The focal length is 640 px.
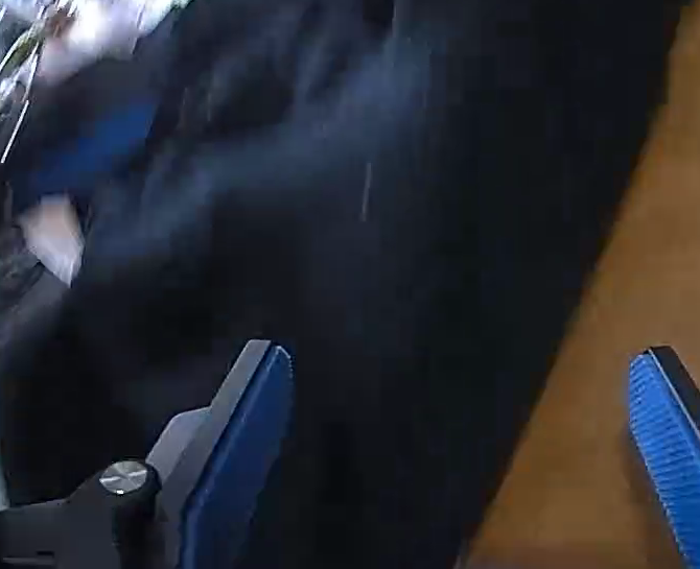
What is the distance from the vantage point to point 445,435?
16.1 cm

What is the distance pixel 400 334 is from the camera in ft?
0.520

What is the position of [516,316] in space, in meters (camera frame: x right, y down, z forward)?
(0.042, 0.009, 0.161)

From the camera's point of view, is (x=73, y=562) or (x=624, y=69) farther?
(x=624, y=69)

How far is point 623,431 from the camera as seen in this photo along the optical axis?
15.0 centimetres

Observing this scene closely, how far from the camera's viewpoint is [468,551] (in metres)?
0.164

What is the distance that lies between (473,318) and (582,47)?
0.078 meters

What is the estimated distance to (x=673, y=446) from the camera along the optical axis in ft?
0.295

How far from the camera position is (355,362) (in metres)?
0.164

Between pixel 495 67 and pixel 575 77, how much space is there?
0.074ft

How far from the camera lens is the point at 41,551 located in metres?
0.074

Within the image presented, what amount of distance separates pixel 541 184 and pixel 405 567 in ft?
0.353

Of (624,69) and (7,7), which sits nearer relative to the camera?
(624,69)

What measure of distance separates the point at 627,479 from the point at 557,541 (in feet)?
0.081

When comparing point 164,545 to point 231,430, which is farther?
point 231,430

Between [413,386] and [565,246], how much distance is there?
54 millimetres

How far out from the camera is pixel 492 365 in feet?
0.528

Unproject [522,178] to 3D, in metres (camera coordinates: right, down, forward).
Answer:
(0.044, -0.027, 0.156)

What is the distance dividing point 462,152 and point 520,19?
39mm

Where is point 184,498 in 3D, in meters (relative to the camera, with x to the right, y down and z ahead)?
(-0.022, 0.028, 0.080)

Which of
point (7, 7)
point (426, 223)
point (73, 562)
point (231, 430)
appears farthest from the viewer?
point (7, 7)

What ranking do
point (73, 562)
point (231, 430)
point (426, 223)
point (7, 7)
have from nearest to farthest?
1. point (73, 562)
2. point (231, 430)
3. point (426, 223)
4. point (7, 7)

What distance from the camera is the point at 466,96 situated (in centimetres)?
15.3
